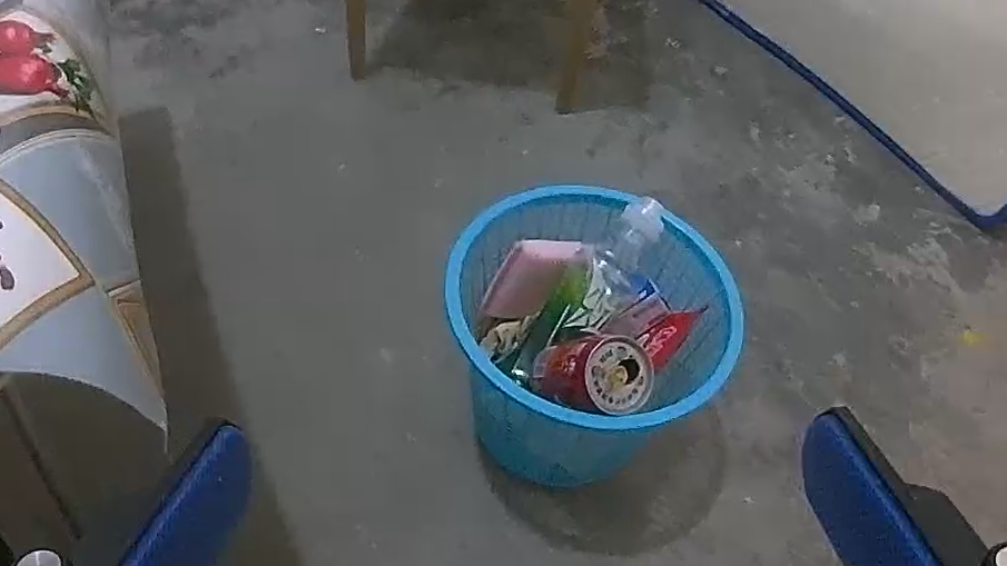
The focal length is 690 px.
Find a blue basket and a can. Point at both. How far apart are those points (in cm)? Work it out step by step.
Blue basket: pixel (570, 435), depth ≈ 50.8 cm
Can: pixel (606, 375), depth ≈ 48.2 cm
Gap across the image ≈ 5.8 cm
Depth gap = 50.8 - 48.2 = 2.6 cm
Total distance = sqrt(gap across the image^2 + depth gap^2) = sqrt(5.8^2 + 2.6^2) = 6.4 cm
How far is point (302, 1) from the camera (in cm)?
123.4
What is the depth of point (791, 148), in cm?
110.1
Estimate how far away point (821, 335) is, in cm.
83.0
